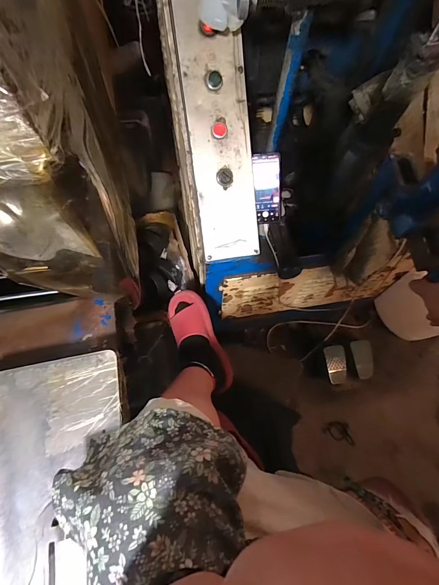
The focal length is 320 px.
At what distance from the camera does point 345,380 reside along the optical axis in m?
1.201

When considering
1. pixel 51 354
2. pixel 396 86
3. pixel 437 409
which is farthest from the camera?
pixel 437 409

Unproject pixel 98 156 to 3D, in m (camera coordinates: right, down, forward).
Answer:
(-0.183, -0.206, 0.478)

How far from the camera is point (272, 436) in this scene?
887mm

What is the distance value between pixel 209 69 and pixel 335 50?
370mm

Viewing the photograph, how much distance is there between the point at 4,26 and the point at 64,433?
0.466 m

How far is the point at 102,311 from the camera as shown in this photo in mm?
607

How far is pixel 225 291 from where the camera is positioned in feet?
2.809

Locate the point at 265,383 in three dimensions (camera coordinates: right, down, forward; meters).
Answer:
(0.189, 0.372, 1.296)

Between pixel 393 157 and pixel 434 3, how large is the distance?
1.303 feet

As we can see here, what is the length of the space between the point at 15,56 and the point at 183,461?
405 millimetres

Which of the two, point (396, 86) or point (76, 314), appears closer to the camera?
point (396, 86)

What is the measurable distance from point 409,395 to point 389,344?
0.211 m

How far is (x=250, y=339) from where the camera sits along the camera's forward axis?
4.359ft

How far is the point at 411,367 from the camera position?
1272 mm

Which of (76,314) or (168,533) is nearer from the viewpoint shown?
(168,533)

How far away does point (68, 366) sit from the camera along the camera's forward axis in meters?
0.497

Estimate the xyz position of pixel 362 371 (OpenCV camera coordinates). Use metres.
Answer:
(0.545, 0.303, 1.205)

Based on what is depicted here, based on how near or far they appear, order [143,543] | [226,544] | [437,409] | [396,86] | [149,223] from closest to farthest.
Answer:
1. [143,543]
2. [226,544]
3. [396,86]
4. [149,223]
5. [437,409]

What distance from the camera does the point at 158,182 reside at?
1316 millimetres

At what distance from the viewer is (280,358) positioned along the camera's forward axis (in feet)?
4.253

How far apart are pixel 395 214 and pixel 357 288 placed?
1.760ft

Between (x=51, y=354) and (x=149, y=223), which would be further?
(x=149, y=223)
